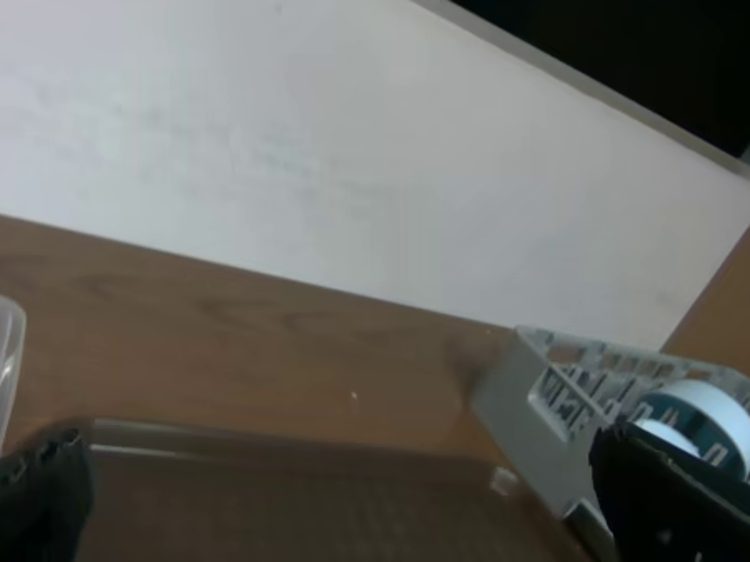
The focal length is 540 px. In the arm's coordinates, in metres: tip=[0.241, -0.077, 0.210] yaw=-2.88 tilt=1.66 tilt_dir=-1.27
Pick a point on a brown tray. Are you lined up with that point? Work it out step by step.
Brown tray: at (210, 494)
Where the gripper would land if lowered vertically: below the image
Error right in the image ≈ 0.007 m
Error up in the image ≈ 0.198 m
Image right, in the arm's axes = (cos(yaw), sin(yaw)) = (cos(-2.88), sin(-2.88)) = (-0.966, -0.259)
Image up, in the arm's axes = (-sin(yaw), cos(yaw)) = (0.259, -0.966)
Move = error right × image right + error up × image up = 0.007 × (-0.966, -0.259) + 0.198 × (0.259, -0.966) = (0.045, -0.193) m
Target = tip + move = (0.241, -0.077) + (0.045, -0.193) = (0.286, -0.270) m
Distance to move = √(0.045² + (-0.193)²) = 0.198 m
Lined up (within 0.02 m)? 0.198 ≥ 0.02, so no
